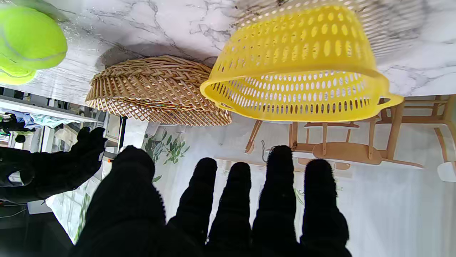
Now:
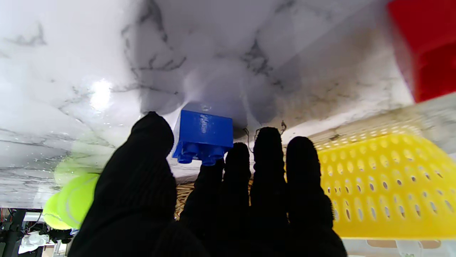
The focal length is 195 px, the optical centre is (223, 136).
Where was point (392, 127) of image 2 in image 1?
[331, 0]
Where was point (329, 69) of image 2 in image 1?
out of view
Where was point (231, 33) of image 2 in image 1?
out of view
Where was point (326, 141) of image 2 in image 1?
[274, 8]
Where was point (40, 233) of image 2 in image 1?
out of view
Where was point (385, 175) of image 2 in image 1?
[306, 30]
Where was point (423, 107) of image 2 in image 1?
out of view
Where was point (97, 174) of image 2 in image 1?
[39, 12]
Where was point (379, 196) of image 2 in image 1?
[294, 44]
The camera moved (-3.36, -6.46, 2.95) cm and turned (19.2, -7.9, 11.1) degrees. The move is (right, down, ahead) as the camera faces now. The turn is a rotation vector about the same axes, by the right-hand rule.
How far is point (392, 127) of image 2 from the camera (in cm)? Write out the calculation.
Match in image 1: (331, 0)
Lens distortion: small
Corrected for the turn = (331, 0) rotated by (-19.2, 7.9, -11.1) degrees = (326, 57)
Disparity in y = 57 − 127 = -70 px
Pixels from centre = 57 − 136 = -79 px
Depth = (focal length × move down − pixels from centre × move ahead) / disparity = (195 × (-6.46) − (-79) × 2.95) / (-70) = (-1259.7 − (-233.05)) / (-70) = -1026.65 / (-70) = 14.7 cm
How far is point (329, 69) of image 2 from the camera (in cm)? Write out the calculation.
Match in image 1: out of view, so can't triangulate
Estimated depth ≈ 8.3 cm
